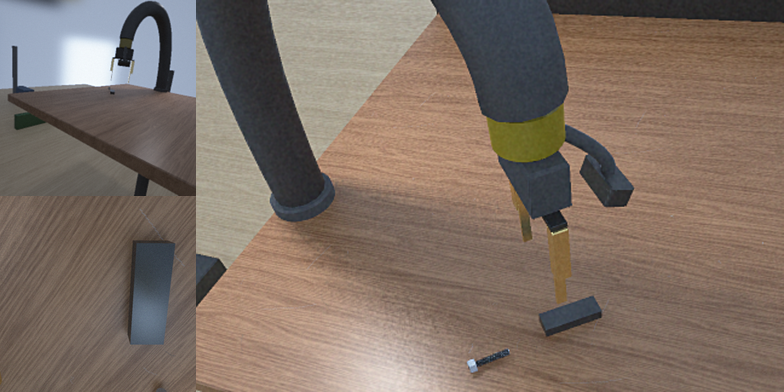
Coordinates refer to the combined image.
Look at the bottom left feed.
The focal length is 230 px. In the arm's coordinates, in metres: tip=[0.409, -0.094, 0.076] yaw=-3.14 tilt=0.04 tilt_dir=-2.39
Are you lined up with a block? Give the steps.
Block: at (150, 291)
Where the gripper would land: (98, 313)
Error right in the picture ~ 0.031 m
Error up in the picture ~ 0.020 m
Picture right, in the arm's axes = (cos(yaw), sin(yaw)) = (cos(-3.14), sin(-3.14)) = (-1.000, -0.002)
Picture up, in the arm's axes = (-sin(yaw), cos(yaw)) = (0.002, -1.000)
Move = error right * picture right + error up * picture up = 0.031 * (-1.000, -0.002) + 0.020 * (0.002, -1.000) = (-0.031, -0.020) m
Target = tip + move = (0.409, -0.094) + (-0.031, -0.020) = (0.378, -0.114) m
Length of the move = sqrt((-0.031)**2 + (-0.020)**2) = 0.037 m
Lined up (within 0.02 m)? 0.037 >= 0.02, so no
